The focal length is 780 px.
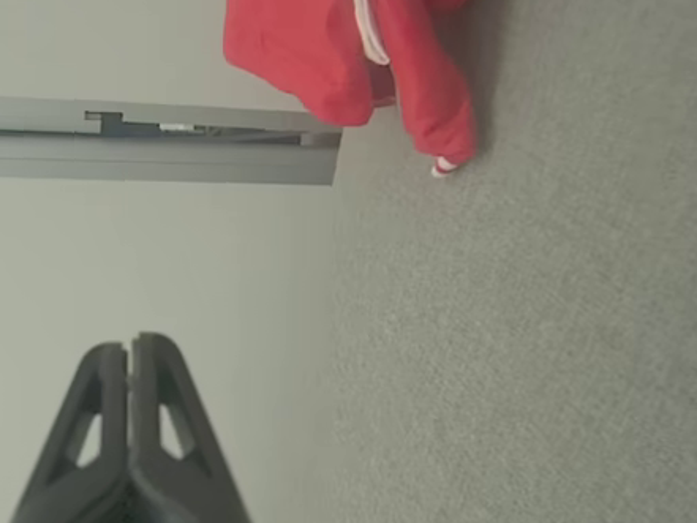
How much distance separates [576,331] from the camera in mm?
239

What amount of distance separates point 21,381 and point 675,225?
0.68 m

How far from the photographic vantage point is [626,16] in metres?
0.23

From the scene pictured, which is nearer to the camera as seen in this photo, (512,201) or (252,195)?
(512,201)

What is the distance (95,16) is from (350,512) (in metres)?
0.48

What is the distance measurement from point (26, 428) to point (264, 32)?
22.74 inches

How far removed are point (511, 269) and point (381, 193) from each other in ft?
0.38

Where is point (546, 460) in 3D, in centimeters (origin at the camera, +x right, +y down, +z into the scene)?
(5.4, 5.7, 24.4)

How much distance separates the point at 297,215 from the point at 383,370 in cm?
43.0

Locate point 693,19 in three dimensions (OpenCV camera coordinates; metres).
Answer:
(0.078, -0.057, 0.213)

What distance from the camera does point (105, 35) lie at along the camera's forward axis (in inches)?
26.12

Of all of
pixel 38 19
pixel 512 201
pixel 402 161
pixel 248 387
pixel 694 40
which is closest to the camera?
pixel 694 40

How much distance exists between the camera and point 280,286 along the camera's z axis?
31.15 inches

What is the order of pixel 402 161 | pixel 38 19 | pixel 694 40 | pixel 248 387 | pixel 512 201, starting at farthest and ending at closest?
pixel 248 387
pixel 38 19
pixel 402 161
pixel 512 201
pixel 694 40

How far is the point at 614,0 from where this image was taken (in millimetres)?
239

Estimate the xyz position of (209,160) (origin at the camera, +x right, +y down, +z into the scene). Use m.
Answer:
(-0.128, -0.095, 0.729)

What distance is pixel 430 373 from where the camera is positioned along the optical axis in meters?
0.31

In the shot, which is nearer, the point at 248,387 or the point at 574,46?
the point at 574,46

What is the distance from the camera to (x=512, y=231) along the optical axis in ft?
0.89

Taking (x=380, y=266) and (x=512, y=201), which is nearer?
(x=512, y=201)

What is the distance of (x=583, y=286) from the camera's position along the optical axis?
0.783 feet

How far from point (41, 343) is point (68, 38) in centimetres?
29.9

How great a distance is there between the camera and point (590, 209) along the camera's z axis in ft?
0.79
